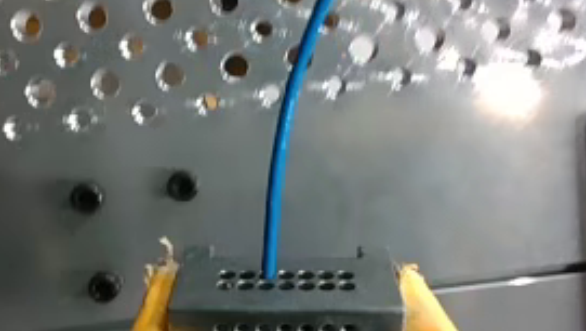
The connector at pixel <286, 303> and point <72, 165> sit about 0.119 metres from each other.
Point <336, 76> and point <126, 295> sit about 0.098 metres from each other.
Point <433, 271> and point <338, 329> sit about 0.112 metres from each other.
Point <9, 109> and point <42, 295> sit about 0.061 metres from each other.
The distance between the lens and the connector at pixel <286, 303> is 0.109 metres.
